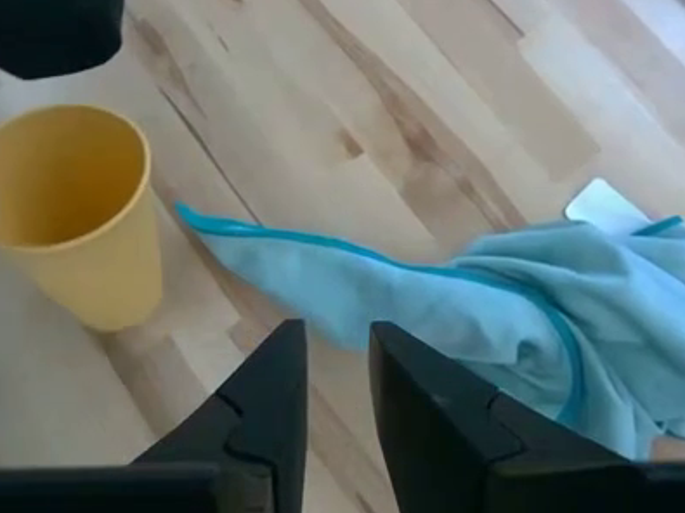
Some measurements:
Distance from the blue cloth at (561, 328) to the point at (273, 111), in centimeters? 23.2 centimeters
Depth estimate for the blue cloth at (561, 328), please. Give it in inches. 13.5 inches
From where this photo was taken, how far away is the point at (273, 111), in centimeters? 39.2 centimeters
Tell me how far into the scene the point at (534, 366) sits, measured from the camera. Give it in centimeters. 33.9 centimeters
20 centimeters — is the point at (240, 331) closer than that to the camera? No
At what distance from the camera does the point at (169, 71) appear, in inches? 15.5 inches
